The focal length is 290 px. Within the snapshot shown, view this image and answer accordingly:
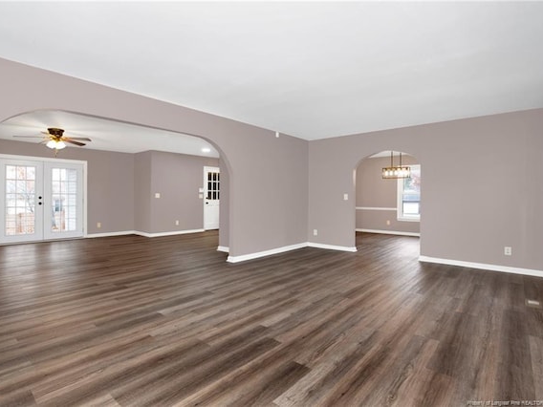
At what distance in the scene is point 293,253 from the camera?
19.6 ft

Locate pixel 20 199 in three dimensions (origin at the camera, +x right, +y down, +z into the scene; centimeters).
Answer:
(-612, -10, 694)

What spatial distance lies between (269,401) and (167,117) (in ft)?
12.0

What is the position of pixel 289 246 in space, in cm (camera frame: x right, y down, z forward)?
(37, 92, 632)

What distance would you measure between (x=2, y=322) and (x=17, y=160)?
19.7 ft

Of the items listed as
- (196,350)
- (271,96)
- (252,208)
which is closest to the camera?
(196,350)

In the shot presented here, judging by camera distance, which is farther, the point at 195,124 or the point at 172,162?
the point at 172,162

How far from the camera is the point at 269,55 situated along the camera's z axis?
9.17 feet

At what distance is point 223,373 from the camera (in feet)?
6.30

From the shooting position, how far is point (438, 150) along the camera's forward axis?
5.23 m

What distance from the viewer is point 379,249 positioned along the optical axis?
6.57m

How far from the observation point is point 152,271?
4.49 meters

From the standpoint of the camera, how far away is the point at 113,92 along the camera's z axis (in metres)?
3.51

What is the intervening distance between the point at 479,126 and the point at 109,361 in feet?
19.2

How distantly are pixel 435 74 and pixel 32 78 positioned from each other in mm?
4273

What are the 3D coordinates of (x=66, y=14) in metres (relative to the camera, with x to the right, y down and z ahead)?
(-1.55, -1.42, 2.16)

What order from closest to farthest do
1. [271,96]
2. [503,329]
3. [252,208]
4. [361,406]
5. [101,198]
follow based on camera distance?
1. [361,406]
2. [503,329]
3. [271,96]
4. [252,208]
5. [101,198]

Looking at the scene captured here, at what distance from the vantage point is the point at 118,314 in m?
2.84

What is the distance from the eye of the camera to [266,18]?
2.22m

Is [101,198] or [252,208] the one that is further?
[101,198]

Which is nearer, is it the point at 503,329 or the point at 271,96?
the point at 503,329

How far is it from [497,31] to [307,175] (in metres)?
4.61

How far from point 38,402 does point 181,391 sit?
30.5 inches
